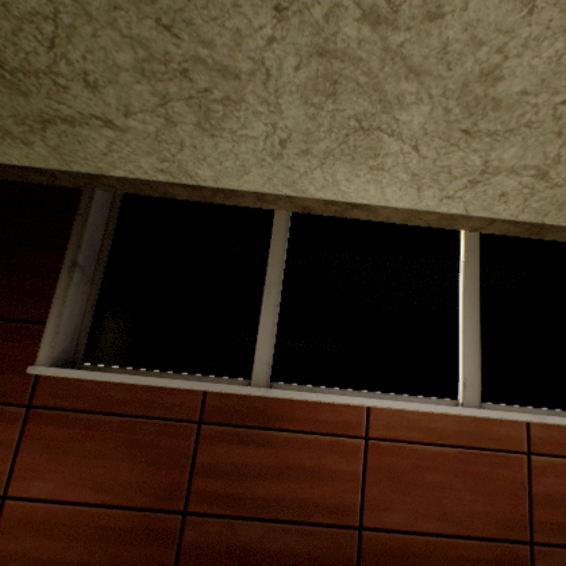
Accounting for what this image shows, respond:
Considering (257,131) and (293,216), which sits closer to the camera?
(257,131)

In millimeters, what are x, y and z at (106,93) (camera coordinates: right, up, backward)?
(-814, 881, -2220)

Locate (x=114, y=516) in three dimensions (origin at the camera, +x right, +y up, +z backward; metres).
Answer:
(-0.93, -1.32, -2.45)

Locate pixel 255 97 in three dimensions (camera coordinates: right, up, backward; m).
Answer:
(-0.11, 0.84, -2.07)

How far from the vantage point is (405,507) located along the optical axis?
2.37 metres

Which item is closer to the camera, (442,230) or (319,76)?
(319,76)

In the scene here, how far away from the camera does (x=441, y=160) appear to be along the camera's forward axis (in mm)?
2261

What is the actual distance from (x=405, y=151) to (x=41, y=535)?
2863 mm

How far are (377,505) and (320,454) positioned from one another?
44cm

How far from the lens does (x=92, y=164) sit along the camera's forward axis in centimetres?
284

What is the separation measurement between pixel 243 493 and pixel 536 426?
1828 mm

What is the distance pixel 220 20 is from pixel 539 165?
167 centimetres

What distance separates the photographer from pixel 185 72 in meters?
2.00

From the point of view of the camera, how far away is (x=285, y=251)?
10.1ft

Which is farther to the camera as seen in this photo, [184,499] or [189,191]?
[189,191]

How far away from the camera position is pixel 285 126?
2.22 meters

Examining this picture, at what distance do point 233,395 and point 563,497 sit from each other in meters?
2.08

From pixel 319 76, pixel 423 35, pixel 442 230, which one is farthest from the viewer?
pixel 442 230

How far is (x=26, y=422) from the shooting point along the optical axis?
2659mm

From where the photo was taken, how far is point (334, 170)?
8.22ft

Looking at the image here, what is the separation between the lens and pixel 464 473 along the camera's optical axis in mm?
2407

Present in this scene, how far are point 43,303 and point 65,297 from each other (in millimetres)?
143

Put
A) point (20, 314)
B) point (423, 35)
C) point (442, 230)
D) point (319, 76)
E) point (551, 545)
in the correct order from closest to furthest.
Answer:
point (423, 35)
point (319, 76)
point (551, 545)
point (20, 314)
point (442, 230)
